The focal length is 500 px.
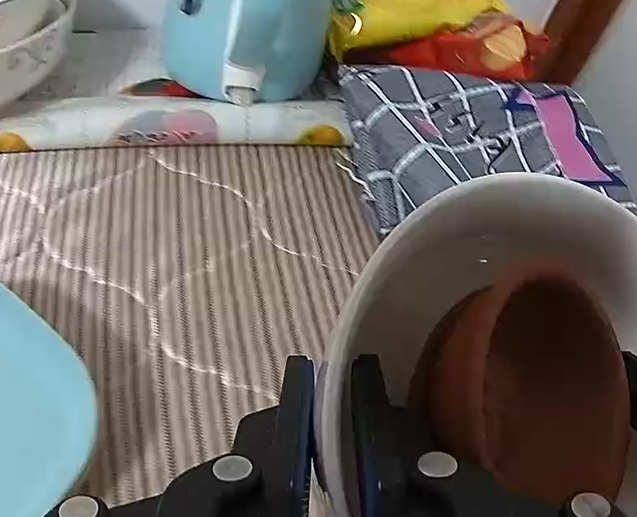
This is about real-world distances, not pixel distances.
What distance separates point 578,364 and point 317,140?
0.306 meters

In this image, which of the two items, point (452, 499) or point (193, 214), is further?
point (193, 214)

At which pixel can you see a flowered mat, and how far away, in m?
(55,126), 0.323 m

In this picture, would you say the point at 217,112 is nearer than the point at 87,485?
No

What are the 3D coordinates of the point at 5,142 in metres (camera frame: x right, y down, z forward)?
(-0.233, -0.084, 0.310)

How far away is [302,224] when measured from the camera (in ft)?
1.162

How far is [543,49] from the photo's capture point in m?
0.434

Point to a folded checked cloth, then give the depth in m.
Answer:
(468,134), 0.384 m

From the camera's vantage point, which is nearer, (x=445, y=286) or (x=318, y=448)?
(x=318, y=448)

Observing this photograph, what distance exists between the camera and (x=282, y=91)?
15.76 inches

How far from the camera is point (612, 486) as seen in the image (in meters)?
0.107

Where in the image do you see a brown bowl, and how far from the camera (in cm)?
(548, 378), 12.4 cm

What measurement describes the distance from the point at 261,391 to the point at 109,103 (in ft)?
0.815

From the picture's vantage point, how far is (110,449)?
23.3 cm

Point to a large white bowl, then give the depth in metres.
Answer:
(507,239), 0.133 metres

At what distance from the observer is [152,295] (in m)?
0.292

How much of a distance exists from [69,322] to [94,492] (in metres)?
0.101

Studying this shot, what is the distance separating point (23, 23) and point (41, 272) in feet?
0.630

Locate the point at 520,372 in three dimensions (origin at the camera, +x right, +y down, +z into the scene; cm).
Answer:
(5.4, 3.1, 12.4)

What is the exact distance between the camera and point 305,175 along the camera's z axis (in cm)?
38.3

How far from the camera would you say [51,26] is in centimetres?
30.3
